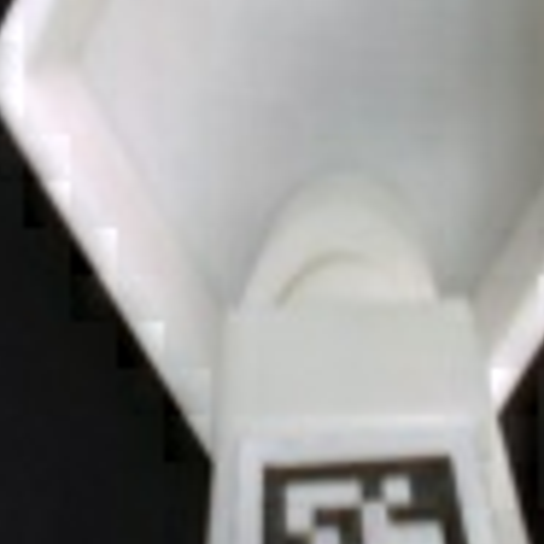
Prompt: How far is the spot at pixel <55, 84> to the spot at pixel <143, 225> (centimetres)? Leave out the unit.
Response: 1.8

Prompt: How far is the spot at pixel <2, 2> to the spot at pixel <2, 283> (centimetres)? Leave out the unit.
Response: 2.6

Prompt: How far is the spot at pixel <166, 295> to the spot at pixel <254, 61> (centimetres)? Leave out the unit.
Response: 2.6

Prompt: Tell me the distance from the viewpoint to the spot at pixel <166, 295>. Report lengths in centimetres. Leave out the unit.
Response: 14.7

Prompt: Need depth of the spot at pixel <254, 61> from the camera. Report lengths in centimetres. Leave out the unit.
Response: 15.3

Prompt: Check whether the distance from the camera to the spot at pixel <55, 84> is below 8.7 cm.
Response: no

